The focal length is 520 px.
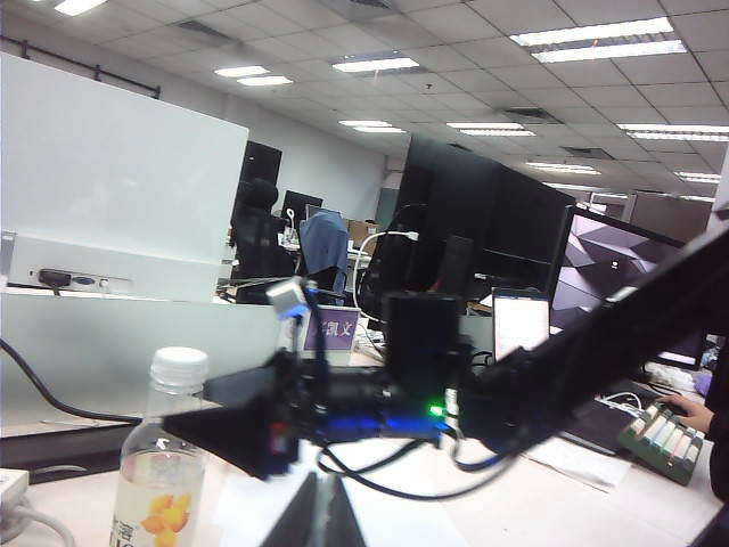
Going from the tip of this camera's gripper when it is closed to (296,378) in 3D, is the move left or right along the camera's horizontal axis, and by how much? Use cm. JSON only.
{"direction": "left", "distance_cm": 4.9}

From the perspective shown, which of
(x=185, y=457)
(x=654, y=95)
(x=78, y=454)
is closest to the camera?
(x=185, y=457)

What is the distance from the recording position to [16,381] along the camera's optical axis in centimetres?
63.2

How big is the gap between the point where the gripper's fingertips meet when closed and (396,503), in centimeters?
59.4

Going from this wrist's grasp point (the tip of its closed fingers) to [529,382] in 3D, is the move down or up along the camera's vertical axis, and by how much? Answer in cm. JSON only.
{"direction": "down", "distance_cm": 3.9}

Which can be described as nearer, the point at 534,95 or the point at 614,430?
the point at 614,430

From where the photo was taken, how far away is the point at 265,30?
447.5 centimetres

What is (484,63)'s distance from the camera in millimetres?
4297

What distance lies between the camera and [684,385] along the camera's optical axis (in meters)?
1.729

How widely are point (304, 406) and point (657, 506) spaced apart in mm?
688

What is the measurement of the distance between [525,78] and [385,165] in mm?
2409

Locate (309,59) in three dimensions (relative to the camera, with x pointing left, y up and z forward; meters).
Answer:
(0.622, 2.057, 4.964)

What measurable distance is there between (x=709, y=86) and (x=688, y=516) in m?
4.148

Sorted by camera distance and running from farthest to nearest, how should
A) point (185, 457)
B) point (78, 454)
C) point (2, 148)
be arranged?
point (2, 148) → point (78, 454) → point (185, 457)

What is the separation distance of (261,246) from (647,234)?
5.262ft

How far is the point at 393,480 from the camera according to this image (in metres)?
0.694

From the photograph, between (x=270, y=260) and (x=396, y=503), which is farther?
(x=270, y=260)

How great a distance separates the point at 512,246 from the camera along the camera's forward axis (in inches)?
60.43

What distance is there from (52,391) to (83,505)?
0.696 ft

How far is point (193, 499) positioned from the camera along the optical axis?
39.4cm

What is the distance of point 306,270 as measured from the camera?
11.345 ft

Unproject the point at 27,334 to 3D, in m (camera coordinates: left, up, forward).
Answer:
(0.419, -0.072, 0.628)

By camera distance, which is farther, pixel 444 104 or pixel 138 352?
pixel 444 104

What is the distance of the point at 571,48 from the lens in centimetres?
376.2

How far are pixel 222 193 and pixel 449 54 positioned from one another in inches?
151.43

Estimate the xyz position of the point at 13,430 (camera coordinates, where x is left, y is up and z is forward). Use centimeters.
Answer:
(43.5, -18.7, 62.3)

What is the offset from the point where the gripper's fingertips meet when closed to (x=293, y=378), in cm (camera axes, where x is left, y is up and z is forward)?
(5.1, -4.0, 29.2)
